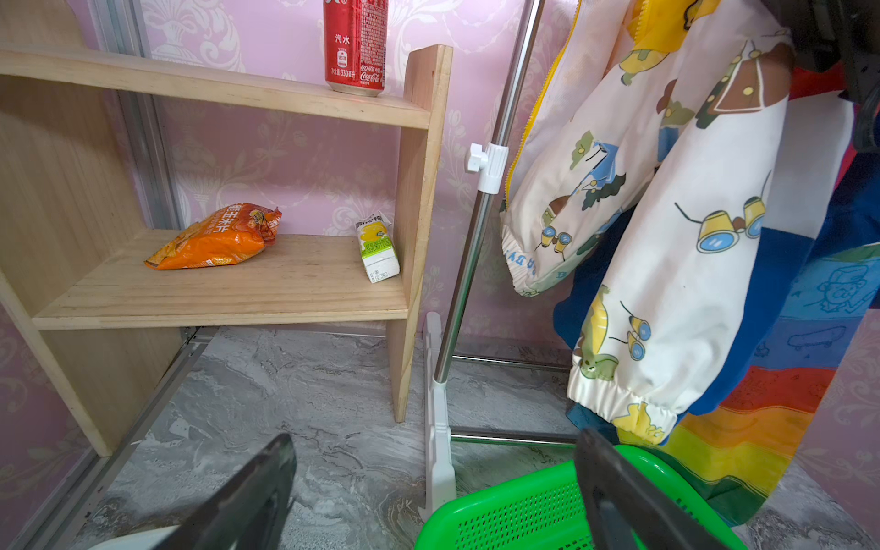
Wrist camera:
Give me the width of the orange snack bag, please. 6.5 centimetres
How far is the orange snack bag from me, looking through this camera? 38.7 centimetres
